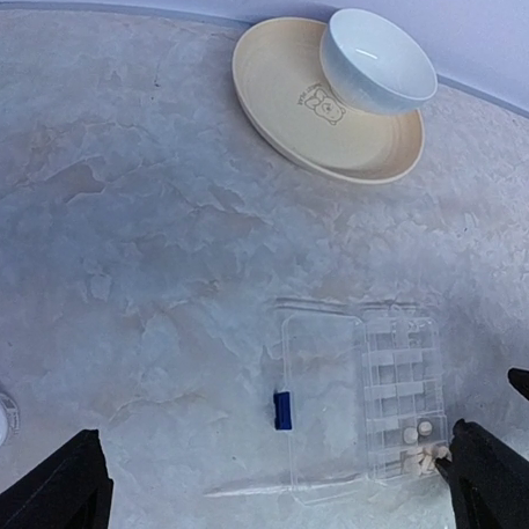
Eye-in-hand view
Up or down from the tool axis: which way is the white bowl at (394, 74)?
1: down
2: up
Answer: 2
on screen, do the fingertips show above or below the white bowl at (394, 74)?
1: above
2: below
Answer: 2
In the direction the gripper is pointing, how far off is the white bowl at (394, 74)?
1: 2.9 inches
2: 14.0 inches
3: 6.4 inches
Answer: 2
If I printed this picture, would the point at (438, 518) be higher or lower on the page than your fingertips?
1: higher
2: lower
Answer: 2
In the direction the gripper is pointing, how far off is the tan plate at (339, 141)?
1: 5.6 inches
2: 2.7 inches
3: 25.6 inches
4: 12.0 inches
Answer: 4
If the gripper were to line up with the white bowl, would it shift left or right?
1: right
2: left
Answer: 1
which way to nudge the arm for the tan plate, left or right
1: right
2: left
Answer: 1
